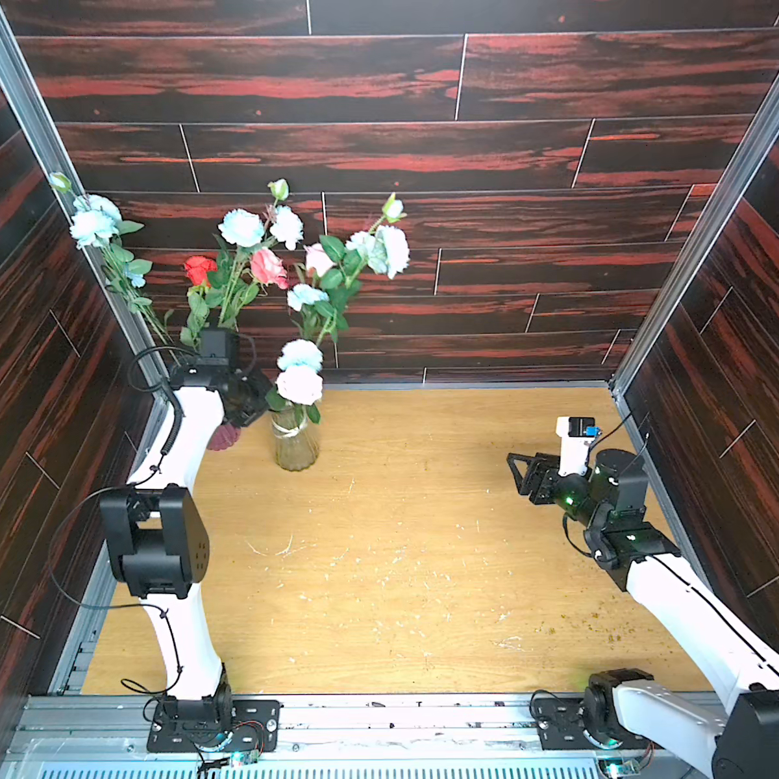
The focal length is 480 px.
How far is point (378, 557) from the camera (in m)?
0.939
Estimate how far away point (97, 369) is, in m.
0.965
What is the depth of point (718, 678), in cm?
46.4
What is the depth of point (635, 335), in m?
1.130
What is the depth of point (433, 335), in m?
1.088
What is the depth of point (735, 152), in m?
0.829
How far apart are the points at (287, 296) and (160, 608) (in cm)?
53.8
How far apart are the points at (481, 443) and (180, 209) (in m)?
0.791
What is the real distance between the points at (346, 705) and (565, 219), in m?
0.959
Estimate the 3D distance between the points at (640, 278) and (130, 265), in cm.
102.4
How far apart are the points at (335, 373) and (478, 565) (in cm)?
58.6
